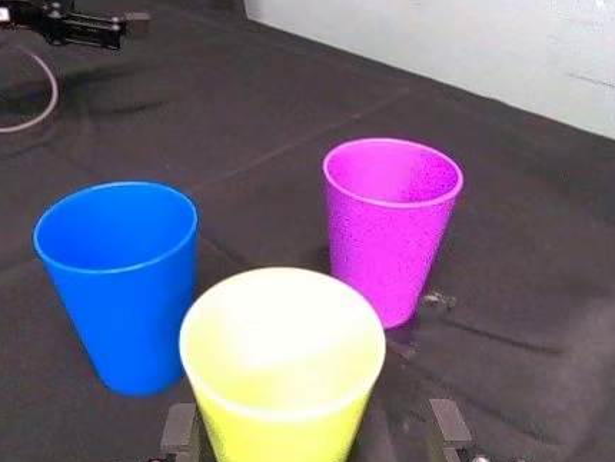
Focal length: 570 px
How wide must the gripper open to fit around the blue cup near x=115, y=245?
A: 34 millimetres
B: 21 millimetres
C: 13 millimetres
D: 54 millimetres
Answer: D
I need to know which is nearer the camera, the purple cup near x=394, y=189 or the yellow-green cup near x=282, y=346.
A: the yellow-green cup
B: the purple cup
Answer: A
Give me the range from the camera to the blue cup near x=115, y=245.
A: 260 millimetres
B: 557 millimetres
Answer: A
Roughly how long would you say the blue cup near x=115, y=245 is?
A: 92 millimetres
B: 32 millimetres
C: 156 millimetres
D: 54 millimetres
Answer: A
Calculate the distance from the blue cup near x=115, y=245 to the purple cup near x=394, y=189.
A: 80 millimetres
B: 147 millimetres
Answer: B
